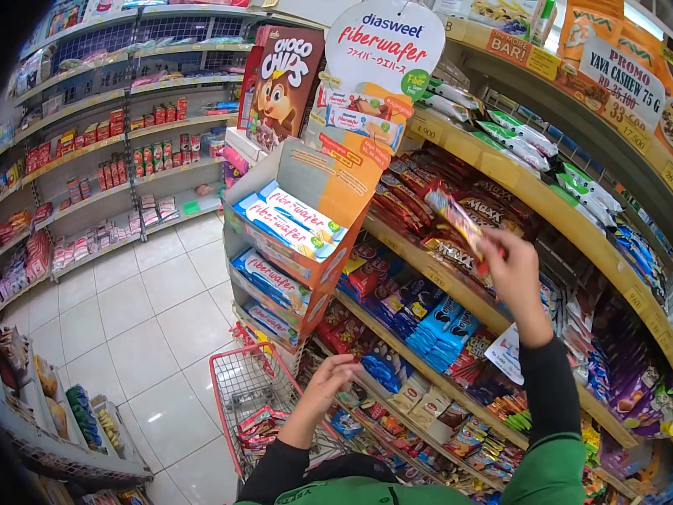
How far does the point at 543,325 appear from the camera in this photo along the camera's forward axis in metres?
0.204

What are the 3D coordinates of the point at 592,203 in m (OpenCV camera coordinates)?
(0.327, -0.066, 0.204)

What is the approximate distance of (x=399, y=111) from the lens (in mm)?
234

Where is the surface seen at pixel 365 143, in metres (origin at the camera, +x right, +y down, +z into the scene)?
(0.032, -0.129, 0.286)

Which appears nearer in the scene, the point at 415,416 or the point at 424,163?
the point at 424,163

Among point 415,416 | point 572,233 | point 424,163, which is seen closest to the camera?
point 572,233

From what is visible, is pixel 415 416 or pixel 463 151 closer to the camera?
pixel 463 151

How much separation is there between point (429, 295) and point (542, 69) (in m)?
0.485

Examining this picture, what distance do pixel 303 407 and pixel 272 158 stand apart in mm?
341

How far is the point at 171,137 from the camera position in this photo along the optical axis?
4.058ft

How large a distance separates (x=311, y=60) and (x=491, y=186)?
0.393 metres

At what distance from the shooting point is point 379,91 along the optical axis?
246 mm

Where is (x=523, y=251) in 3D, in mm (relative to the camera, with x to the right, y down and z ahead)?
(201, -2, 226)

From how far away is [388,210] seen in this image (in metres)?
0.441

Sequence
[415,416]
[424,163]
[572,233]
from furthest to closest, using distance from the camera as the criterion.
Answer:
[415,416]
[424,163]
[572,233]

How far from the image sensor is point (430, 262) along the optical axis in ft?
1.343

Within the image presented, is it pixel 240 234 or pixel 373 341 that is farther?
pixel 373 341

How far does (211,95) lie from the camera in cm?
140.2

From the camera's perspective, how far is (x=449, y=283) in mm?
399

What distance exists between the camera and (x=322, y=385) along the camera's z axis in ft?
1.098

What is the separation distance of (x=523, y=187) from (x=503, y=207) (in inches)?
5.96

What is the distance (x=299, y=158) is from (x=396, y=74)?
0.542ft

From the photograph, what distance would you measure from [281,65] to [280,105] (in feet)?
0.255
